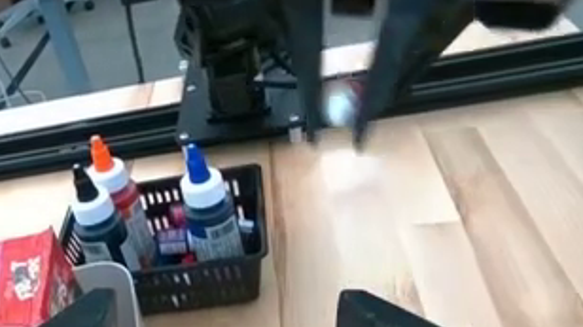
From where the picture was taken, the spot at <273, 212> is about 52.0 centimetres away.
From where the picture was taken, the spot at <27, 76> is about 307.8 centimetres away.
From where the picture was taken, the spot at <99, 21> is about 351.3 centimetres away.
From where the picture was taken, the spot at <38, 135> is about 66.2 centimetres away.
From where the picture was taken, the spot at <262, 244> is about 40.2 centimetres away.
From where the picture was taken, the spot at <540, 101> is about 61.3 centimetres away.
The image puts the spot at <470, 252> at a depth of 45.6 centimetres.
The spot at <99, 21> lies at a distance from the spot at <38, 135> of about 307.6 centimetres.
